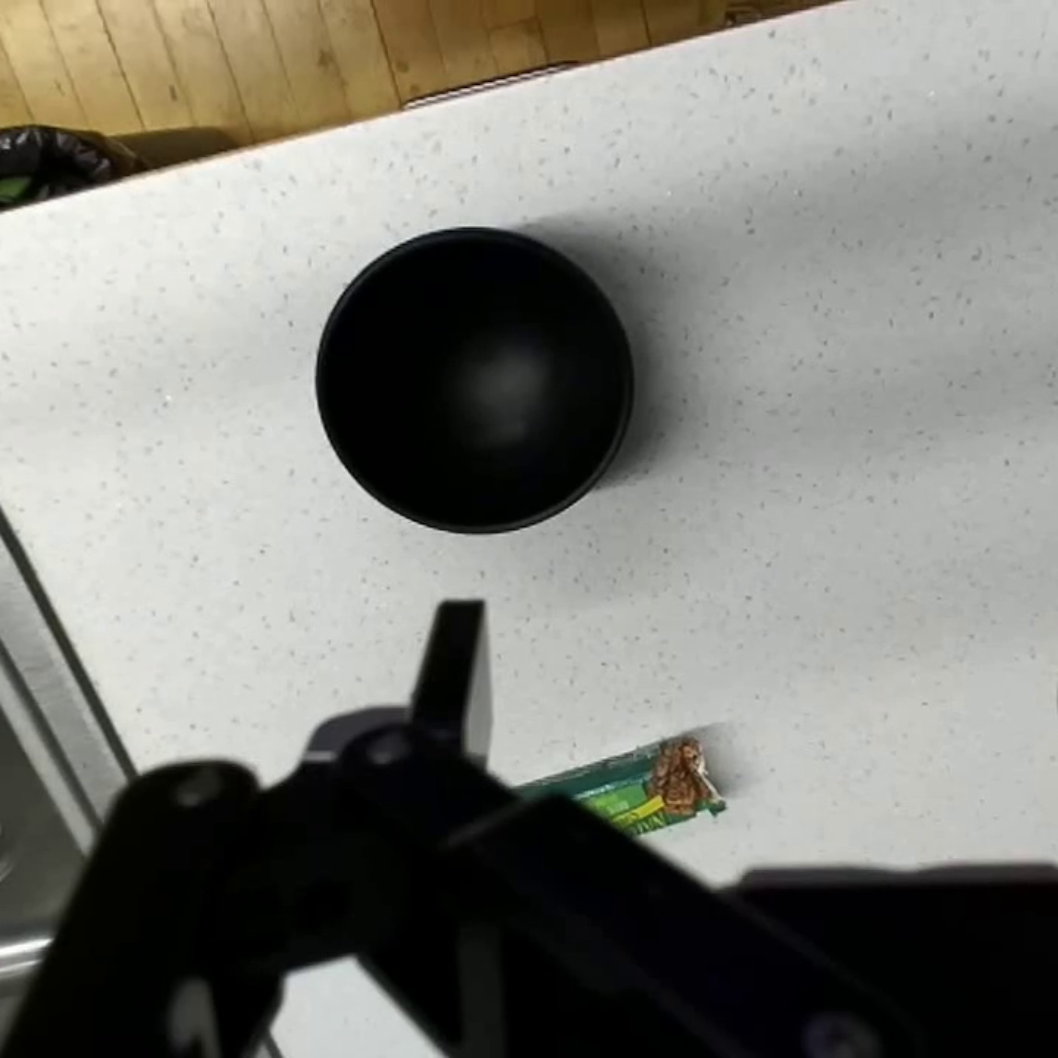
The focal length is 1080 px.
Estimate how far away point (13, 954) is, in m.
0.758
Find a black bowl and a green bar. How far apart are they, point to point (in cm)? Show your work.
Black bowl: at (475, 379), depth ~ 46.9 cm
Green bar: at (632, 789), depth ~ 55.8 cm
Difference across the image ~ 21.3 cm
Depth difference = 55.8 - 46.9 = 8.9 cm
Straight-line distance = sqrt(difference across the image**2 + depth difference**2) = sqrt(21.3**2 + 8.9**2) = 23.1 cm
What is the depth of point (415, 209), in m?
0.442
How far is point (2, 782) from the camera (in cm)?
71.4
